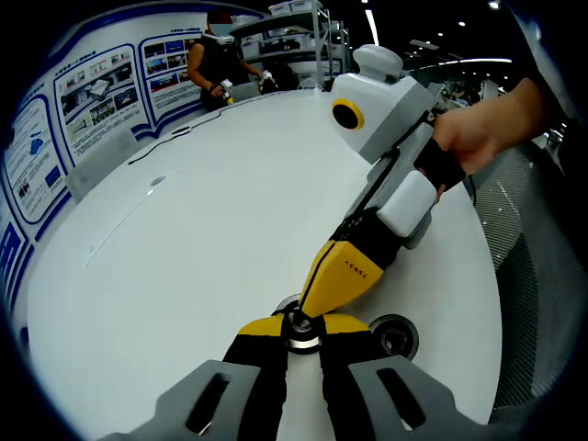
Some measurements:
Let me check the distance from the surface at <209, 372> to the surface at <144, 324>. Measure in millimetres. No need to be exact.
156 millimetres

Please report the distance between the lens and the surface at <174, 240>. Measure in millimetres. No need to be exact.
210 millimetres

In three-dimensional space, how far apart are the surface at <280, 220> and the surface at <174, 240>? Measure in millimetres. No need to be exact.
140 millimetres

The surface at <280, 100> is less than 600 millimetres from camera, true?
no

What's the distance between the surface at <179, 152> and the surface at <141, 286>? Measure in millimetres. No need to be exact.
450 millimetres

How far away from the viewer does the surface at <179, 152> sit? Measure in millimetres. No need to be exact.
466 millimetres

